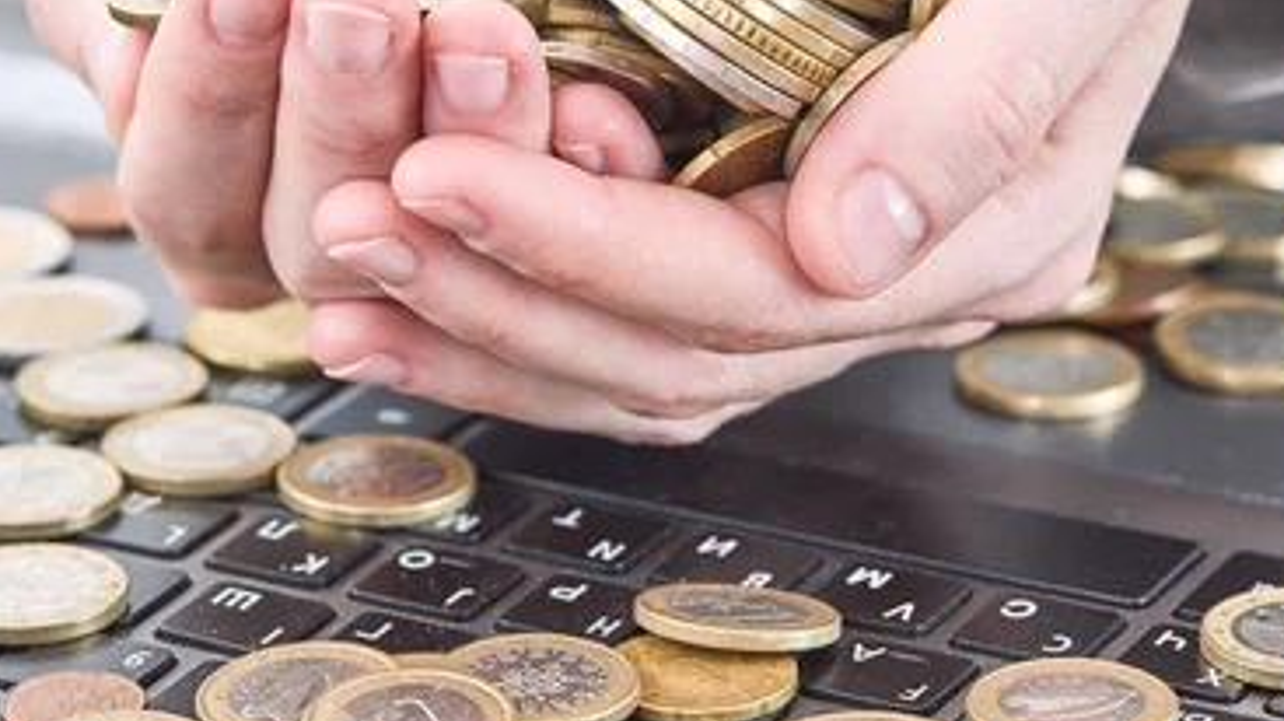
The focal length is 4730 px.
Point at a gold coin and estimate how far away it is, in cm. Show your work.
Position in the image: (1072, 712)
Opposite edges: (963, 708), (1177, 715)
Size in pixels = √((1177 − 963)² + (715 − 708)²) = 214 px
Actual size ≈ 2.3 cm
Depth = focal length × actual size / size in pixels = 4730 × 2.3 / 214 = 50.8 cm
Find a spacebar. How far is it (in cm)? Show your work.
Position in the image: (855, 509)
Opposite edges: (470, 439), (1191, 565)
Size in pixels = √((1191 − 470)² + (565 − 439)²) = 732 px
Actual size ≈ 8.9 cm
Depth = focal length × actual size / size in pixels = 4730 × 8.9 / 732 = 57.5 cm
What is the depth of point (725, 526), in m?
0.570
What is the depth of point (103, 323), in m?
0.637
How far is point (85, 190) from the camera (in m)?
0.693
